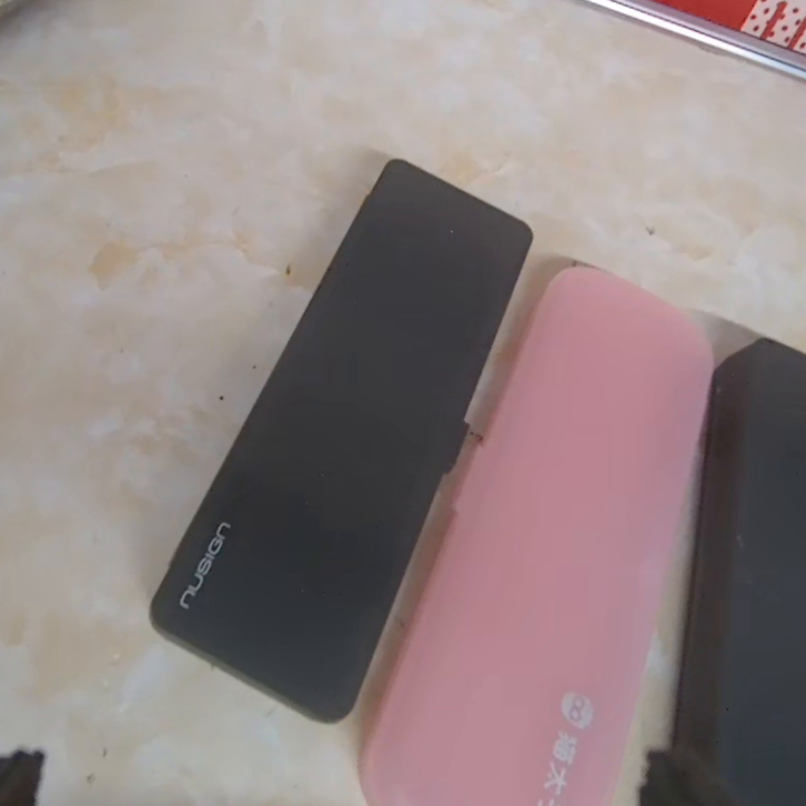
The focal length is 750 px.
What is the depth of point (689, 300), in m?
0.334
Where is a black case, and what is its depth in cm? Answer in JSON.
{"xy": [290, 561], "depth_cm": 23.5}
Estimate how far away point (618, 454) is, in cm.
27.9
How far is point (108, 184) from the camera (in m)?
0.308
